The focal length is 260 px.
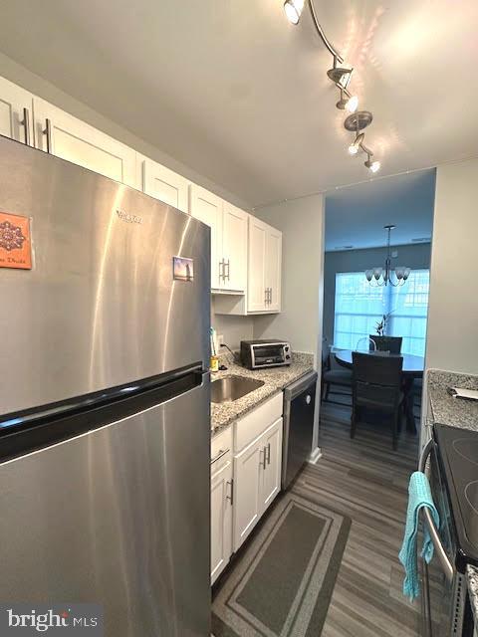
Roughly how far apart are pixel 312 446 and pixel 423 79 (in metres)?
2.62

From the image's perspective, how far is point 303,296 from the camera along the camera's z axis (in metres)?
2.47

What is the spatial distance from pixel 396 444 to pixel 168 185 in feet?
10.5

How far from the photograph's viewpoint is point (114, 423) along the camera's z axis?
2.11ft

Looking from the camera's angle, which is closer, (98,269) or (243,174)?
(98,269)

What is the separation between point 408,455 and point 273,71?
3.24 m

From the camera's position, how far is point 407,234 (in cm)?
386

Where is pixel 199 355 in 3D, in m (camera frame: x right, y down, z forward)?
(-0.14, 0.14, 0.94)

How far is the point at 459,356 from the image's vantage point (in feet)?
6.08

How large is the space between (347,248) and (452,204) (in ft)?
10.7

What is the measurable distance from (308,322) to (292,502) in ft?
4.79

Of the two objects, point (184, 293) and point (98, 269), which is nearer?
point (98, 269)

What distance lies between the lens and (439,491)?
93 cm

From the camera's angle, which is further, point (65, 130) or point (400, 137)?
point (400, 137)

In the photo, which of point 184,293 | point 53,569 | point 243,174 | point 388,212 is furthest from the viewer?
point 388,212

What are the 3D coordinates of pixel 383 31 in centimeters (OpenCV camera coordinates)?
(53, -105, 94)

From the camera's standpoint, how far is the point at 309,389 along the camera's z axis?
7.28 ft

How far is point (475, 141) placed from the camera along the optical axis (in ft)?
5.22

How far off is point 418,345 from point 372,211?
2981mm

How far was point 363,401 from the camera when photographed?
9.34 ft

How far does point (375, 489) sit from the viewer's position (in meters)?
2.10

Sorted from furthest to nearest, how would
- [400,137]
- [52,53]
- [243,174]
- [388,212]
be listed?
[388,212] > [243,174] > [400,137] > [52,53]

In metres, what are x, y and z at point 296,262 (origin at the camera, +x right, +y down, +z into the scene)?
(0.56, -0.55, 2.50)
